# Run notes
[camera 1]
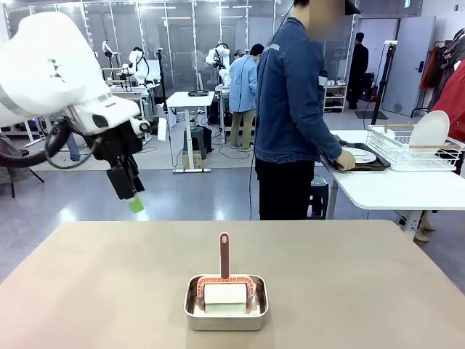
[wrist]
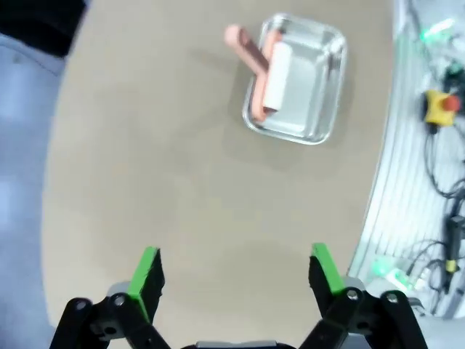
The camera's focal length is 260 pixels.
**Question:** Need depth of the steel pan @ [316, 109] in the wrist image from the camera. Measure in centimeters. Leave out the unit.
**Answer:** 40.1

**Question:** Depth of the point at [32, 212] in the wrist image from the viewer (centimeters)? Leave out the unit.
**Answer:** 124.7

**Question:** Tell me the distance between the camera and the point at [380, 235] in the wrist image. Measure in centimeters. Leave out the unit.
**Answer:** 56.7

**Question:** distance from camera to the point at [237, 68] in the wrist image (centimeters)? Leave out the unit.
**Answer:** 40.0

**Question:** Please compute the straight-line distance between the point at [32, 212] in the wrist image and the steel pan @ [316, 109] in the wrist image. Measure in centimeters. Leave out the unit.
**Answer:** 159.5

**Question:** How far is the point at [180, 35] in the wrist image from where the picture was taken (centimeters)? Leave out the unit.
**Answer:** 39.6

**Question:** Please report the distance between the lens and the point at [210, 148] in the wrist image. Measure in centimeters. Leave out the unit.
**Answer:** 41.3

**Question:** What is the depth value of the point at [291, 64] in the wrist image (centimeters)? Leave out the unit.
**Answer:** 39.7

